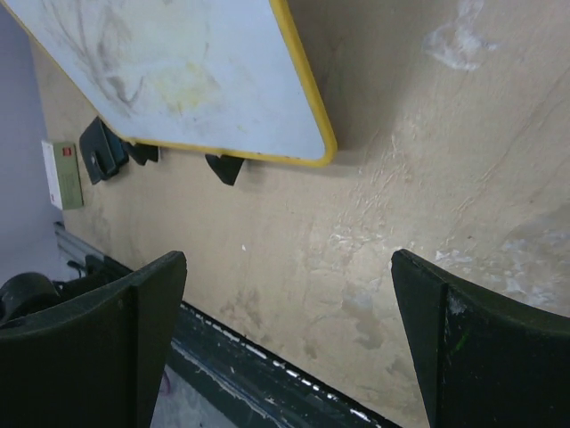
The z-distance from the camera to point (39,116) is 68.9 centimetres.
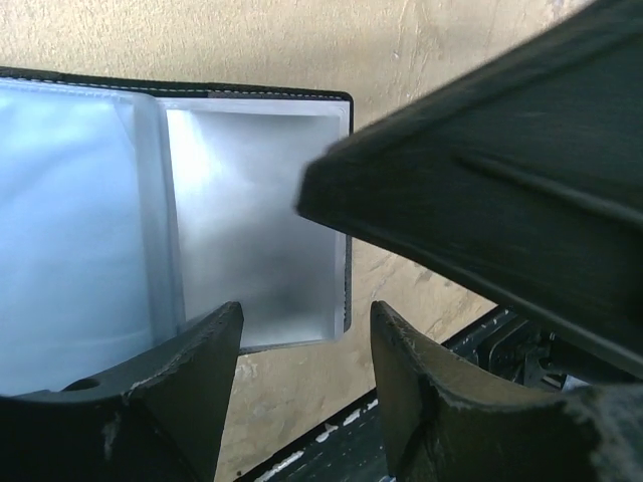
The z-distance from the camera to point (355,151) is 7.9 centimetres.
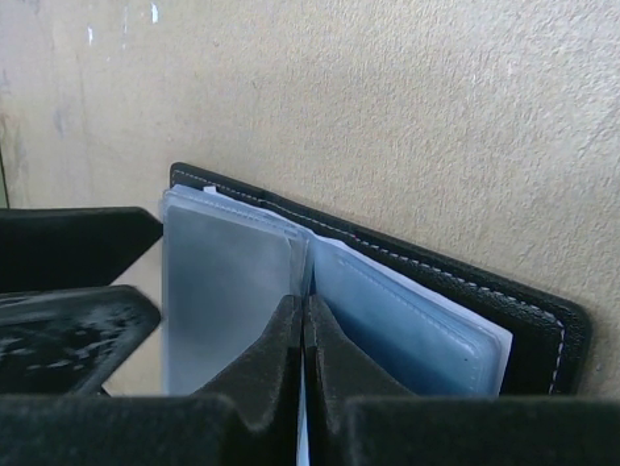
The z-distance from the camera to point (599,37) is 8.5 centimetres.
